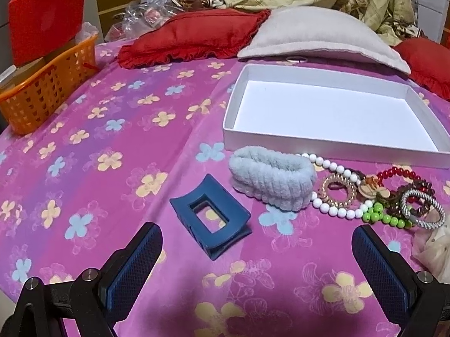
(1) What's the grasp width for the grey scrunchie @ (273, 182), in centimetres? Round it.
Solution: 5 cm
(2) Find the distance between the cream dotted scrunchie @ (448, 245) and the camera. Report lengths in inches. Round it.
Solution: 6 in
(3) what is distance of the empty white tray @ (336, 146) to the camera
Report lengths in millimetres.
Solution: 264 mm
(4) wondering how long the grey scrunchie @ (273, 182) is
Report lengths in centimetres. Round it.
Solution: 8 cm
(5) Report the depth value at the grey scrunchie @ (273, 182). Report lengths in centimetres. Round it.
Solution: 20 cm
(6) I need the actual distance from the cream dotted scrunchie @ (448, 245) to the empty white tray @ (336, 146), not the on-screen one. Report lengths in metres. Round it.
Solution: 0.17 m
